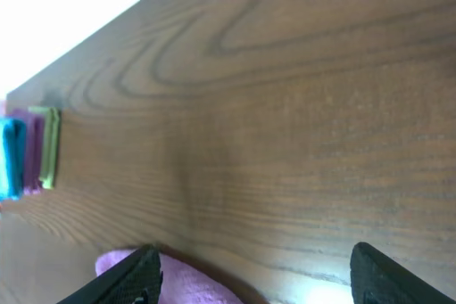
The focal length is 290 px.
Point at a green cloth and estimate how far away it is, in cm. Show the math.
Position in the image: (49, 111)
Edges: (43, 107), (54, 179)
Size in pixels = sqrt((54 - 43)^2 + (179 - 107)^2) = 73 px
Physical size: about 14.0 cm
Depth = focal length * physical size / size in pixels = 290 * 14.0 / 73 = 55.6 cm
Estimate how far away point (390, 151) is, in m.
0.18
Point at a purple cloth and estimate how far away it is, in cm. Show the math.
Position in the image: (33, 119)
Edges: (25, 110), (40, 190)
Size in pixels = sqrt((40 - 25)^2 + (190 - 110)^2) = 81 px
Physical size: about 15.3 cm
Depth = focal length * physical size / size in pixels = 290 * 15.3 / 81 = 54.8 cm
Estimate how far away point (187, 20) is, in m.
0.31
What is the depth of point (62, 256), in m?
0.52
